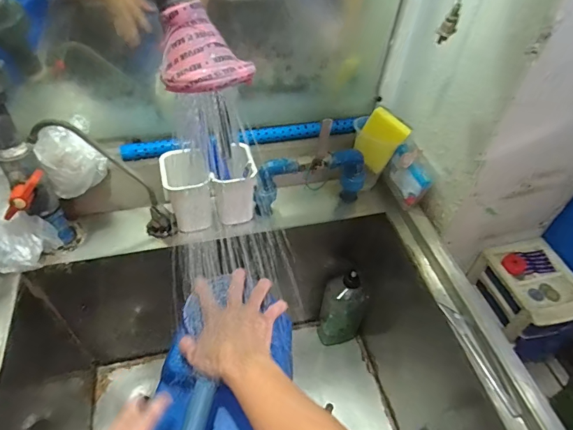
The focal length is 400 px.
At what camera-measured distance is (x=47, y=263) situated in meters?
0.642

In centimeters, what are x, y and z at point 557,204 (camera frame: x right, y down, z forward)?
(50.1, -2.0, 74.5)

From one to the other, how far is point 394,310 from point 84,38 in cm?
113.7

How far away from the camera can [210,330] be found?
1.612 feet

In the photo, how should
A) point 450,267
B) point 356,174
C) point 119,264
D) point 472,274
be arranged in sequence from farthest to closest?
point 119,264
point 472,274
point 356,174
point 450,267

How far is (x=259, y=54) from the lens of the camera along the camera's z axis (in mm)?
652

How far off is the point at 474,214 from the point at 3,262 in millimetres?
751

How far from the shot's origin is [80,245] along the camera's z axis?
2.202 ft

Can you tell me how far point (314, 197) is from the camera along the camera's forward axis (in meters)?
0.767

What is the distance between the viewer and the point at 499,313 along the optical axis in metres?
0.773

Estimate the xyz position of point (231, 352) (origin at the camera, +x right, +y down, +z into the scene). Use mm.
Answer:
(-62, 155, 454)

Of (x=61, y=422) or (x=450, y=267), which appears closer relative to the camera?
(x=450, y=267)

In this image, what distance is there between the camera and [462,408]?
2.769 feet

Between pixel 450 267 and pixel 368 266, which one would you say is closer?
pixel 450 267

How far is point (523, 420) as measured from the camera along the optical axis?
50.9 centimetres

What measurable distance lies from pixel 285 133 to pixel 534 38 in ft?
1.358

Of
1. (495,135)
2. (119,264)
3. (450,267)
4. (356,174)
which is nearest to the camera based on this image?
(495,135)

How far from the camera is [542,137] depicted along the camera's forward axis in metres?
0.589

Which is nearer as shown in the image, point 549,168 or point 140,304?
point 549,168

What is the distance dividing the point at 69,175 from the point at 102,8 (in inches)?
29.99

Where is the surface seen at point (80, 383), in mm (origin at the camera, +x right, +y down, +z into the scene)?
(-463, 380, 907)

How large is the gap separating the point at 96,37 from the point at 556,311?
1313 millimetres

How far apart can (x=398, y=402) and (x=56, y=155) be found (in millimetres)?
866
